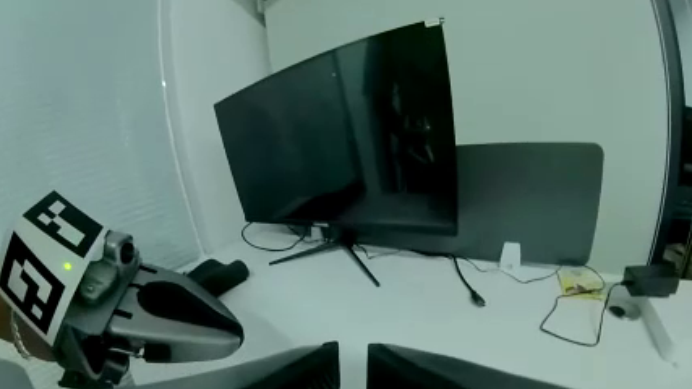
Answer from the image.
Q1. Width across the monitor at [341, 140], please.
A1. About 36.4 centimetres.

Q2. From where this photo was taken, how far away is the monitor at [341, 140]?
A2. About 47.9 centimetres.

